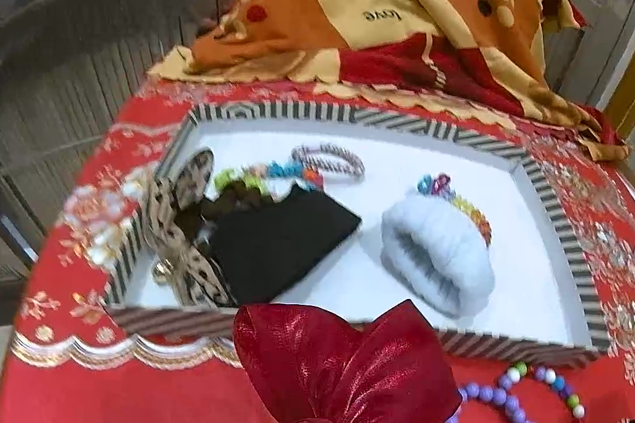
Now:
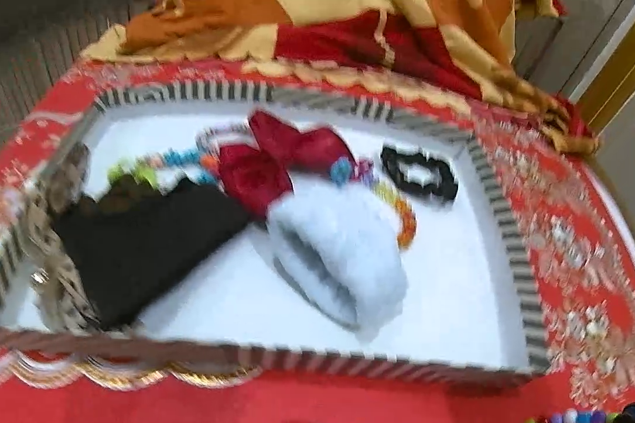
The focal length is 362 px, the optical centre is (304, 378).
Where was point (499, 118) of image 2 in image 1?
[541, 132]
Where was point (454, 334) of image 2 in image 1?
[531, 323]
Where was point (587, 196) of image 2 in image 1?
[623, 202]
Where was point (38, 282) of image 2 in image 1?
[160, 272]
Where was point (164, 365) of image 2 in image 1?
hidden
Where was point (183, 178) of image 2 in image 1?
[294, 186]
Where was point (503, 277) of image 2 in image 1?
[563, 273]
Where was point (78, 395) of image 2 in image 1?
[208, 375]
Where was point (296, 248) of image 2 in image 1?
[407, 248]
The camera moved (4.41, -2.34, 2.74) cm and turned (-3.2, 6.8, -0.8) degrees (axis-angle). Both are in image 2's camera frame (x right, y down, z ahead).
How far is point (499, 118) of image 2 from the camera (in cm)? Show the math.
Match in image 1: (541, 132)
Lens distortion: too large to triangulate
Depth: about 33.3 cm
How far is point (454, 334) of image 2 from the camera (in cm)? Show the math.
Match in image 1: (531, 323)
Lens distortion: too large to triangulate
Depth: about 21.1 cm
